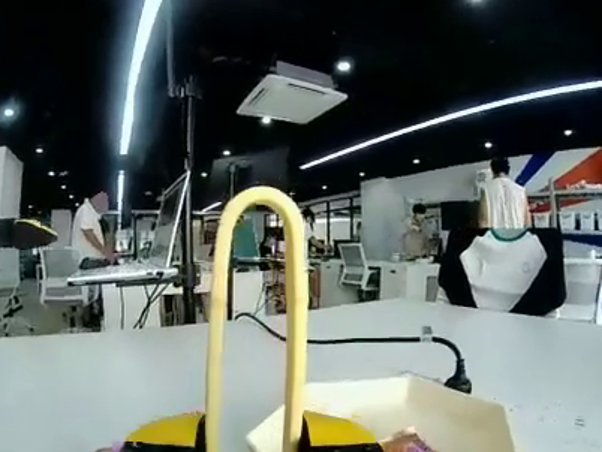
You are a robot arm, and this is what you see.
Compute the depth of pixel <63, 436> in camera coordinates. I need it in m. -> around 0.17 m
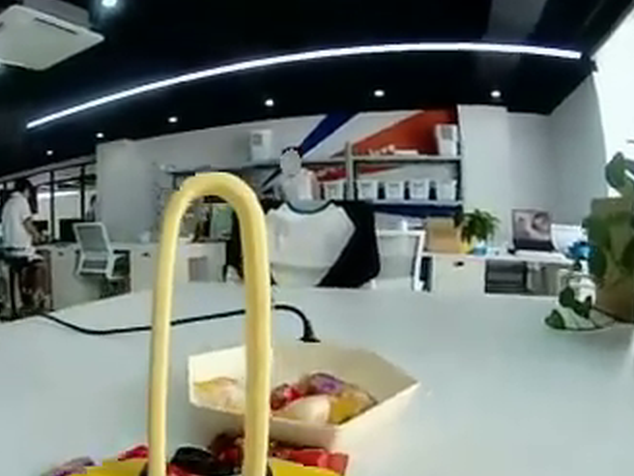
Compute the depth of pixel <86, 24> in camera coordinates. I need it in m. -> around 2.51 m
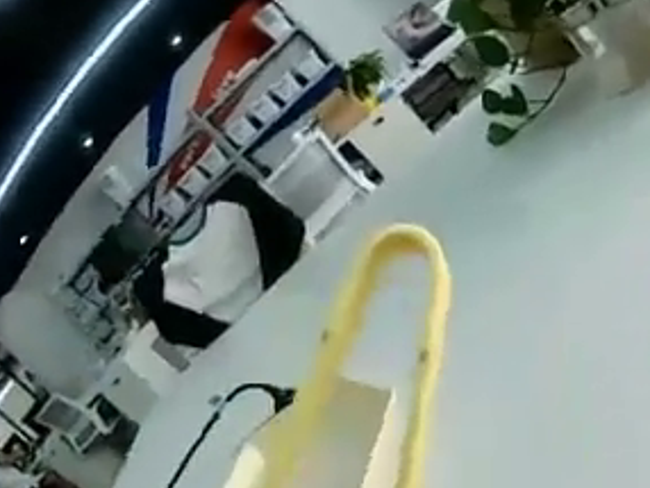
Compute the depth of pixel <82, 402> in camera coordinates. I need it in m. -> around 3.25 m
